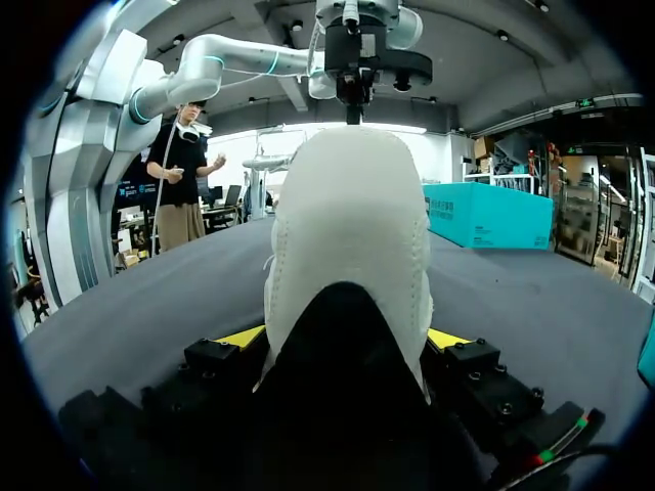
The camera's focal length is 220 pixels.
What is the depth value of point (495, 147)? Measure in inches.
110.1 inches
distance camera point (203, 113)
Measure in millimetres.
3714 millimetres
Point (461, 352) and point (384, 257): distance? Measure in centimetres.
5.0 centimetres
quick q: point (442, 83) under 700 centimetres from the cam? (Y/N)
Y
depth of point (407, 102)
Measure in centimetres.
414.4 centimetres
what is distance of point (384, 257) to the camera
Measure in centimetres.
7.9 centimetres
